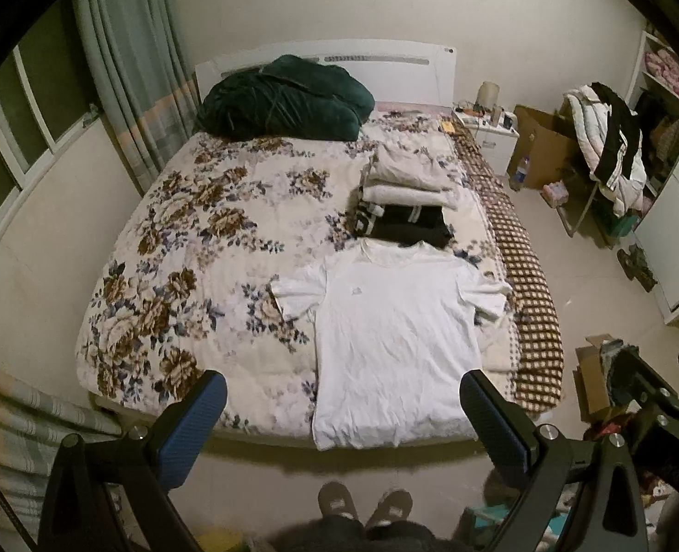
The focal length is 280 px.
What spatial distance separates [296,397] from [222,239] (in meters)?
0.567

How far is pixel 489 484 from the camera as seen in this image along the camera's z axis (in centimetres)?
76.6

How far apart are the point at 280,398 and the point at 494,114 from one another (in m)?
1.949

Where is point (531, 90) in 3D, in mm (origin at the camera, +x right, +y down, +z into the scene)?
(1418, -1408, 1398)

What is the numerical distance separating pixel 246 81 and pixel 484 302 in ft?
4.962

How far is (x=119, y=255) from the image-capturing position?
0.875m

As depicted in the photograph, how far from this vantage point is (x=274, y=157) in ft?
3.816

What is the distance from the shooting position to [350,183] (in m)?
1.042

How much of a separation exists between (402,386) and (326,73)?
151.8cm

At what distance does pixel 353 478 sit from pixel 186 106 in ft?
7.367

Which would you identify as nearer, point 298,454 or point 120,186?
point 298,454

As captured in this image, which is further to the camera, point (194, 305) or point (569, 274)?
point (569, 274)

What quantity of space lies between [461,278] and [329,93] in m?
1.105

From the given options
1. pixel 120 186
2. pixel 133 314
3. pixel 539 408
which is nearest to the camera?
pixel 539 408

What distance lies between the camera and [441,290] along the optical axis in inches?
29.50

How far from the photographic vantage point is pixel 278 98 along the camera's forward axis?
116.2 cm

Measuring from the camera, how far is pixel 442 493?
0.774 m

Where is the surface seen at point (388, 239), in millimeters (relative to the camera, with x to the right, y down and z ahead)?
(151, -112, 862)

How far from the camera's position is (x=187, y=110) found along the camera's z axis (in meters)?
1.465

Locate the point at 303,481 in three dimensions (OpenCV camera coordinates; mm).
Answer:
(-134, 756, 837)

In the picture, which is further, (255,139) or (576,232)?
(576,232)

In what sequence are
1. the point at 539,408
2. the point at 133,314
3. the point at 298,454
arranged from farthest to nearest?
the point at 298,454 → the point at 133,314 → the point at 539,408

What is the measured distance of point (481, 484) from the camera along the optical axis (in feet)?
2.529
